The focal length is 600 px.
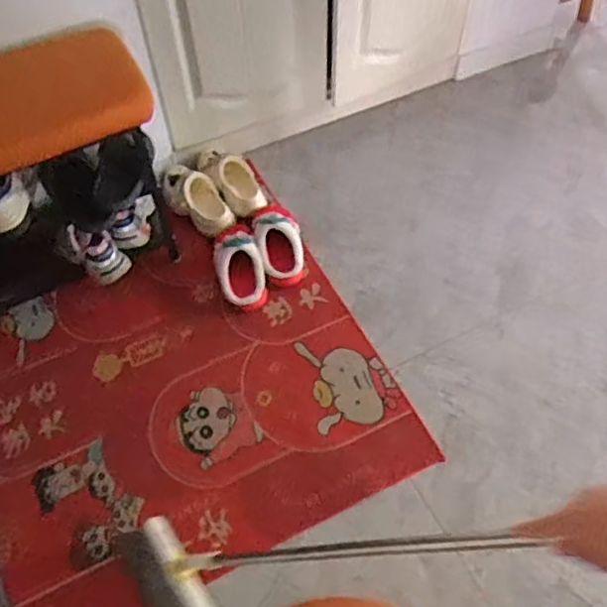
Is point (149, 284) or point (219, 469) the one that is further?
point (149, 284)

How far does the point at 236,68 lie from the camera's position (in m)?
1.564

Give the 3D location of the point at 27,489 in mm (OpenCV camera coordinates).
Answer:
(-552, 371, 1204)

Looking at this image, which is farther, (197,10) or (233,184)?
(233,184)

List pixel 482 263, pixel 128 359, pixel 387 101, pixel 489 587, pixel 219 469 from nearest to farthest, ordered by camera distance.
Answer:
pixel 489 587
pixel 219 469
pixel 128 359
pixel 482 263
pixel 387 101

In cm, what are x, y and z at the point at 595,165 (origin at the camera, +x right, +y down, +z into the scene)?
(84.1, -39.8, 173.6)

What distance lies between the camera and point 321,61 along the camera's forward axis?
164.2cm

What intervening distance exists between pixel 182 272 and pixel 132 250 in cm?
13.2

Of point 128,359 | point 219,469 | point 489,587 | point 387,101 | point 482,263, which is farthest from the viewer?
point 387,101

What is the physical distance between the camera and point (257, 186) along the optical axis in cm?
162.7

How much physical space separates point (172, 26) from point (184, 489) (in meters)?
1.051

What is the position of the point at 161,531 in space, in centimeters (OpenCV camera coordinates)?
(-25.6, 40.9, 108.4)

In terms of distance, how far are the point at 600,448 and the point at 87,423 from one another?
1060 mm

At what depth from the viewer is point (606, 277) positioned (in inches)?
57.91

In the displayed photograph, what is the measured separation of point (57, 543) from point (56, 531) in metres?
0.023

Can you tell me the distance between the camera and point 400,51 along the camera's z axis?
1.692 metres

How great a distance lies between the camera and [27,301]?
141.3cm

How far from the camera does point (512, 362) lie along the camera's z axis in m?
1.347

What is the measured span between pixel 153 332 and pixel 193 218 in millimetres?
340

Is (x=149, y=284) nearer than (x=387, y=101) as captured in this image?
Yes

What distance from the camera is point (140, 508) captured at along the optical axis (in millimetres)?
1178

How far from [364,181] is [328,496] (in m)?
0.896

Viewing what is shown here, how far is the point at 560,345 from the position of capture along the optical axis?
1.366 metres
